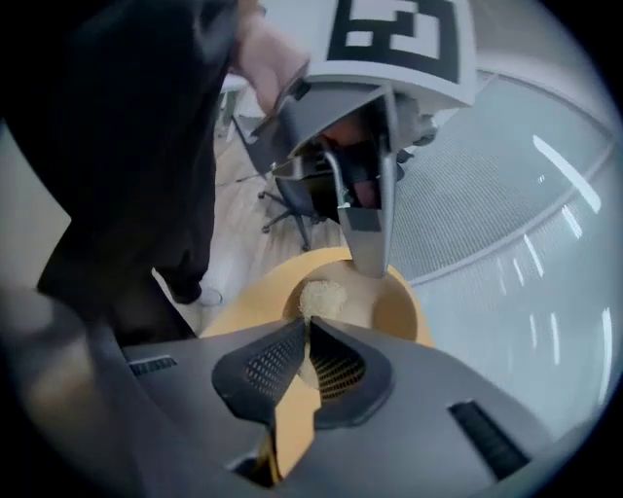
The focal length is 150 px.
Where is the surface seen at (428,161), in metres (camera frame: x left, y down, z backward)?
(-0.963, -0.700, -0.911)

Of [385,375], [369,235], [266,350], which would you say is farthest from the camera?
[369,235]

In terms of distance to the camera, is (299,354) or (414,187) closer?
(299,354)

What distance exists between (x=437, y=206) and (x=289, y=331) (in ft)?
3.858

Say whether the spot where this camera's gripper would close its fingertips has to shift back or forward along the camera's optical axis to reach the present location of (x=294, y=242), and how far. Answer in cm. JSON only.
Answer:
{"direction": "forward", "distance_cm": 111.5}

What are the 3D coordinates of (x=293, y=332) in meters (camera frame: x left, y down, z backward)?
(0.011, 0.054, -0.086)

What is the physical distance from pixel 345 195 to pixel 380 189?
0.022 meters

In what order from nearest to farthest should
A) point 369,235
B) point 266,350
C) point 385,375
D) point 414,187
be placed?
1. point 385,375
2. point 266,350
3. point 369,235
4. point 414,187

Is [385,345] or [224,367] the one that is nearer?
[224,367]

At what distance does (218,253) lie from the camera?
36.22 inches

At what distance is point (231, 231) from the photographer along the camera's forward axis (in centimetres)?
101.5

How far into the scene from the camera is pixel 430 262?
750 mm

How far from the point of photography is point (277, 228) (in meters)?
1.206

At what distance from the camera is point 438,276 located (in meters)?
0.671

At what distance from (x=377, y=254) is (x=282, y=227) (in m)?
1.182

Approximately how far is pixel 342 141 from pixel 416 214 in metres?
1.162

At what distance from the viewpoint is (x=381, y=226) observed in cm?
8.1

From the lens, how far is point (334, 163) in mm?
77

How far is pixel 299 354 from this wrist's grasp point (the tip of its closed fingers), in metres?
0.029

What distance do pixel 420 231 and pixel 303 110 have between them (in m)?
1.113

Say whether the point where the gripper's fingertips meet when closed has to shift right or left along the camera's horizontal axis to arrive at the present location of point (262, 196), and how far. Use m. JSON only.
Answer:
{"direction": "left", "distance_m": 0.421}

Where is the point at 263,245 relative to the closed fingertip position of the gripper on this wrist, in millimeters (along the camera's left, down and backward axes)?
(357, -68, -989)

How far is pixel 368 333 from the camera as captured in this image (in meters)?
0.080

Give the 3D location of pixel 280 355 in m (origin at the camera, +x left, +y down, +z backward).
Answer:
(0.018, 0.064, -0.075)

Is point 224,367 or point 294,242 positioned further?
point 294,242

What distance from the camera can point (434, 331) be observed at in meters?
0.570

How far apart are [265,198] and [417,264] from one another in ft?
4.232
